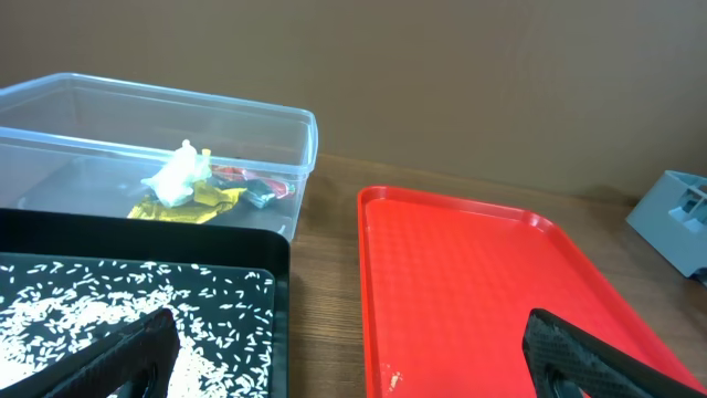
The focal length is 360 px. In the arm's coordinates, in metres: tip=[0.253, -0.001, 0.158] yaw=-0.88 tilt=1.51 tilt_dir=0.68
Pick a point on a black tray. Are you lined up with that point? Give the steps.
Black tray: at (38, 232)
Where the gripper would land if lowered straight down: below the image
Error right in the image ≈ -0.241 m
Error up in the image ≈ 0.180 m
Image right, in the arm's axes = (cos(yaw), sin(yaw)) = (cos(-0.88), sin(-0.88)) = (0.637, -0.771)
Image up, in the arm's axes = (-sin(yaw), cos(yaw)) = (0.771, 0.637)
Move = error right · image right + error up · image up = -0.241 · (0.637, -0.771) + 0.180 · (0.771, 0.637) = (-0.015, 0.300) m
New position = tip + move = (0.253, -0.001) + (-0.015, 0.300) = (0.238, 0.299) m
Distance to move = √((-0.015)² + 0.300²) = 0.300 m
Lined up (within 0.02 m)? 0.300 ≥ 0.02, so no
